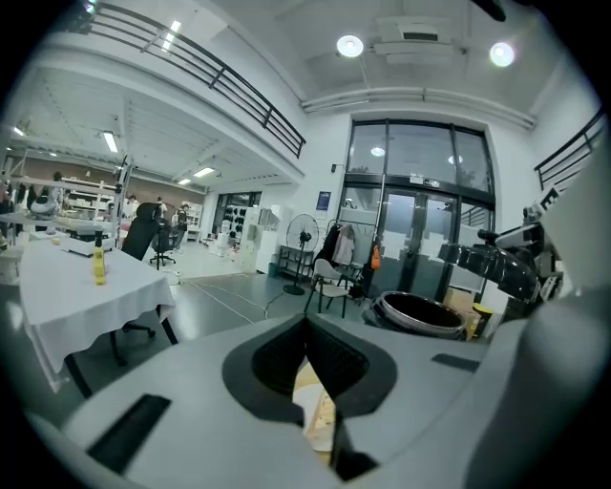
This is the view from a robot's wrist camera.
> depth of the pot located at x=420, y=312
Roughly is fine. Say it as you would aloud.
one foot
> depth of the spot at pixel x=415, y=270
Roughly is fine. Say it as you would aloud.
eight feet
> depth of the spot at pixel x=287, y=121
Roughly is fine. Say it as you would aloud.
nine feet
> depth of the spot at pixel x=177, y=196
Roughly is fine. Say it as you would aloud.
fourteen feet
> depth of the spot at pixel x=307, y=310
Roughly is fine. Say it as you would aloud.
six feet
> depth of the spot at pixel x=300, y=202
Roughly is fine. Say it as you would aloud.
eleven feet
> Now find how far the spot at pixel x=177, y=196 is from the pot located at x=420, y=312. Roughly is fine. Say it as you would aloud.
twenty-two feet
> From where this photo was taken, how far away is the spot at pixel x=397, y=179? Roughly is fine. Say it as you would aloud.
nine feet
